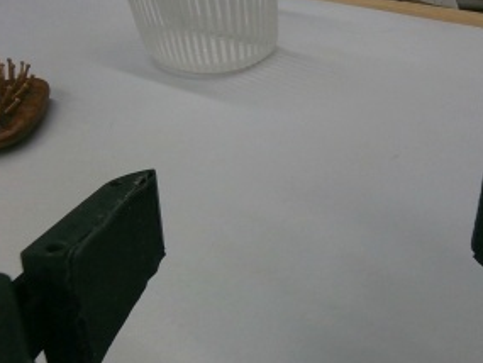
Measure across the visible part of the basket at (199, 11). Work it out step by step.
Real size ≈ 11.7 cm
Edge pixels: (134, 16), (277, 16)
Size in pixels = 277 − 134 = 143 px
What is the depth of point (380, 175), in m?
0.217
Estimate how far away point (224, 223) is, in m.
0.197
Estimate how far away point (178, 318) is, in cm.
15.9
